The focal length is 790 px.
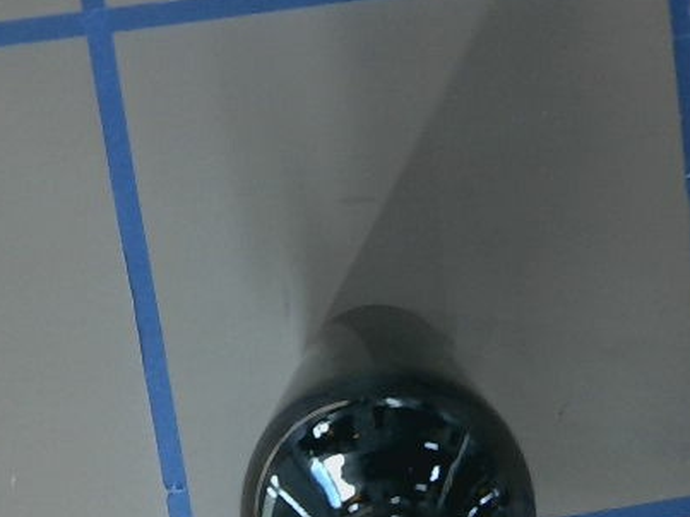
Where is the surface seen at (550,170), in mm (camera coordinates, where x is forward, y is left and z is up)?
(333, -87, 38)

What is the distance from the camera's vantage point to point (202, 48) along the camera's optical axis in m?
0.333

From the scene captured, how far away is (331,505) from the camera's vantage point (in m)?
0.175

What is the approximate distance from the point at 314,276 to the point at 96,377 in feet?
0.335

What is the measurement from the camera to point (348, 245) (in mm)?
337

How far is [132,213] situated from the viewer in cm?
33.8

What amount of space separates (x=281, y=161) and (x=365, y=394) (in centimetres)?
17.1

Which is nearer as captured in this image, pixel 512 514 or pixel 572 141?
pixel 512 514

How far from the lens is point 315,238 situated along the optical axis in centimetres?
33.7

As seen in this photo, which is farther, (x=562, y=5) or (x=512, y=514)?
(x=562, y=5)

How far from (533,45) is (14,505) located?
0.971 ft

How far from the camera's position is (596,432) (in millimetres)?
340

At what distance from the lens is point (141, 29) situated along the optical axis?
33.3cm

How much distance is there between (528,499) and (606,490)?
0.171 metres

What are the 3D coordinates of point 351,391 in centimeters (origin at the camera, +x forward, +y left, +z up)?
(18.6, -0.2, -3.1)

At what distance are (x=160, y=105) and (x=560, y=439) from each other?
0.730 ft

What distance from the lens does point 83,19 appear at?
0.334m

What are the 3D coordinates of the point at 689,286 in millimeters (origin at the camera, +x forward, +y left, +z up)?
(335, -149, -12)

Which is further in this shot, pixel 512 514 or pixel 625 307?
pixel 625 307

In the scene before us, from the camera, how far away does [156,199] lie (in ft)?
1.108
